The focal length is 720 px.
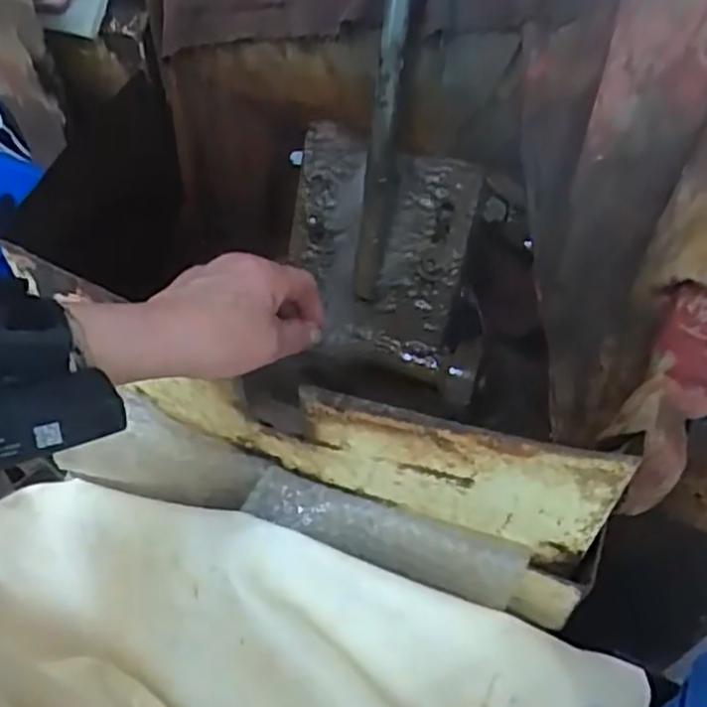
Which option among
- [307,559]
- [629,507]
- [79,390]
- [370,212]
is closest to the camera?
[79,390]

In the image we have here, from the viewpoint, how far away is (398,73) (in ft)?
1.760

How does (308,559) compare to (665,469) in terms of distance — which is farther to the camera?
(308,559)

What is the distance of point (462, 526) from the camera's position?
50.9cm

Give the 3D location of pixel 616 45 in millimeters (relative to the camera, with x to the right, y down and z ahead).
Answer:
(177, -208, 483)

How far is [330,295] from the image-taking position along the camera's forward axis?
0.659 meters

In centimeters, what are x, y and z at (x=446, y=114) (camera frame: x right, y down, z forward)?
(7.0, -18.1, 54.2)

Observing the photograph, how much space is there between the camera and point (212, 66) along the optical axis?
60.2 centimetres

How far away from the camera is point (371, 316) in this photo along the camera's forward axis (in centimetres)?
64.0

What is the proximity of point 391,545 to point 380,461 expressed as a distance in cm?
7.5

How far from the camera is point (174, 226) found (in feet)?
2.395

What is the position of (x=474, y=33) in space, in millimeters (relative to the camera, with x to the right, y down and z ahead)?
(87, -231, 517)

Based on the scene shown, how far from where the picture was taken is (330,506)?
0.516m

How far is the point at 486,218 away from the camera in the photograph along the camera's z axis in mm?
592

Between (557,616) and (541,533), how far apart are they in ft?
0.283

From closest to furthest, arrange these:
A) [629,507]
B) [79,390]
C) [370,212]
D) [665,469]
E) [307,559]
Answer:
[79,390] → [665,469] → [307,559] → [629,507] → [370,212]

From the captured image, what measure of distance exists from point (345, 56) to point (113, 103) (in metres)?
0.208

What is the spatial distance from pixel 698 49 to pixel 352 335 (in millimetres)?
343

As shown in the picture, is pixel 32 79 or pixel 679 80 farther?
pixel 32 79

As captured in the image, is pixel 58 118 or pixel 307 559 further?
pixel 58 118

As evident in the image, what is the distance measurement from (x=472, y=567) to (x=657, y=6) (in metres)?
0.394

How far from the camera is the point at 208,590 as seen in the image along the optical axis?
499 millimetres
